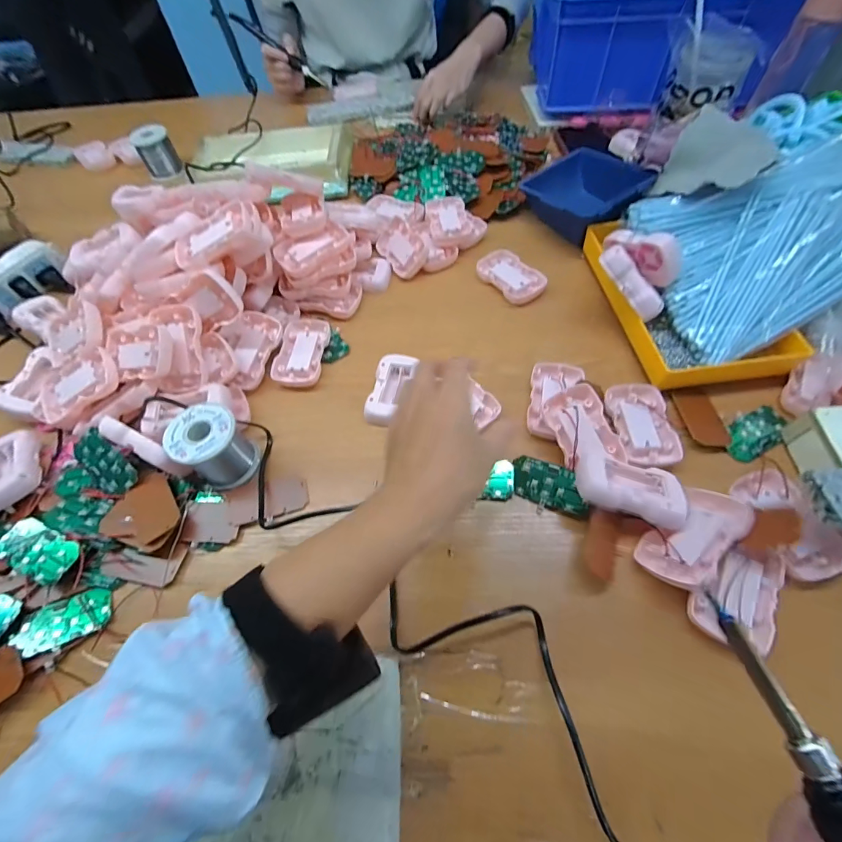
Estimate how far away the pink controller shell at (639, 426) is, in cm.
40.7
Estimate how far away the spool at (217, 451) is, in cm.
39.4
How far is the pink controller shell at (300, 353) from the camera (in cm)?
48.3
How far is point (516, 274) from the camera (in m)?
0.526
